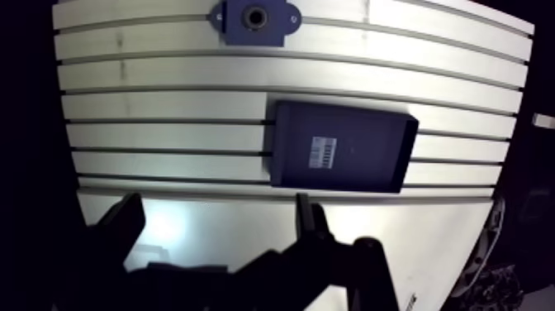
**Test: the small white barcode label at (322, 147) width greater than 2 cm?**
yes

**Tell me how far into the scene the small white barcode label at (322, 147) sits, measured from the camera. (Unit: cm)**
46.8 cm

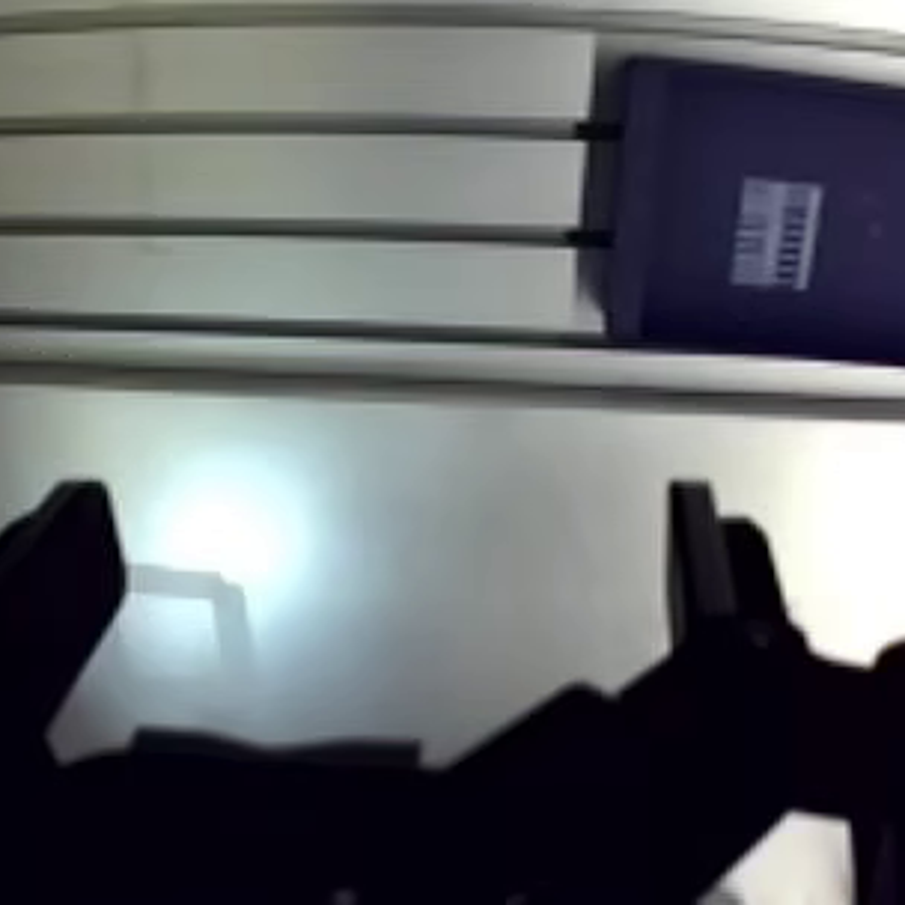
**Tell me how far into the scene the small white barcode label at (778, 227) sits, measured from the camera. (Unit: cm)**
51.3 cm

